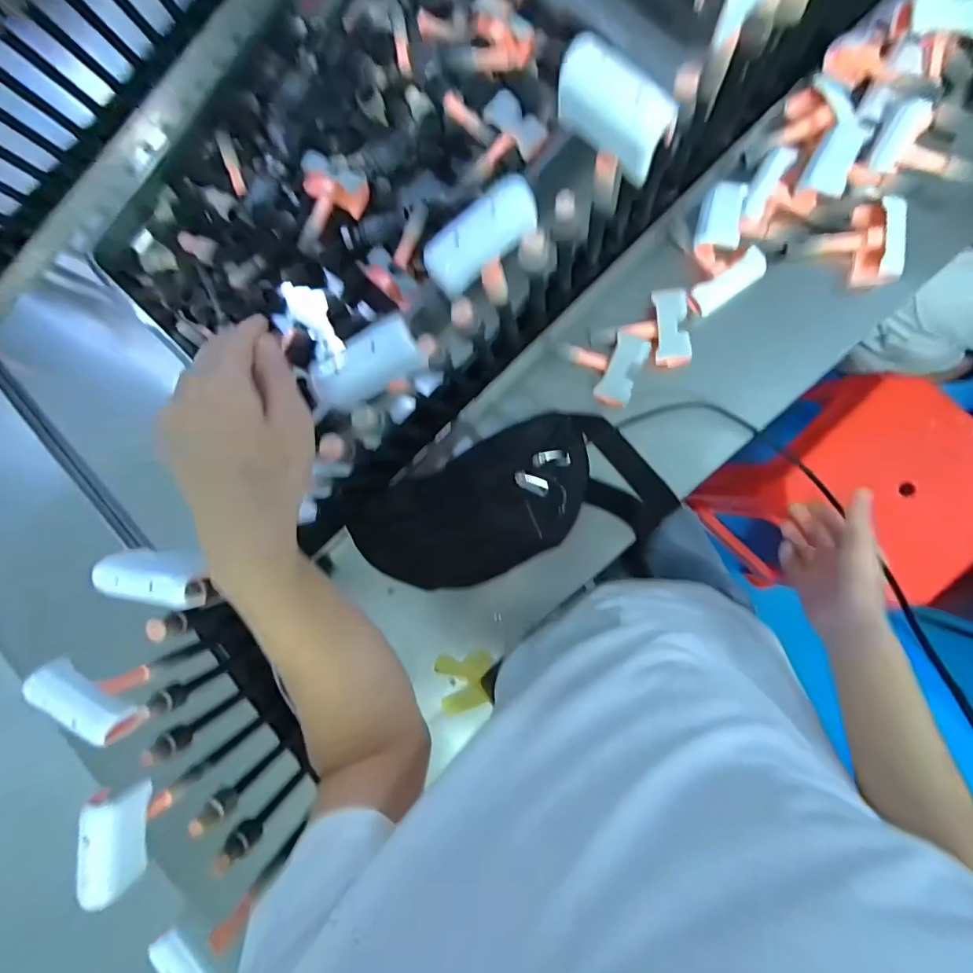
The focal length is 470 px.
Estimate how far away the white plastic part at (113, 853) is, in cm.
36.7
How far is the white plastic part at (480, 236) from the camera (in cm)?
31.1
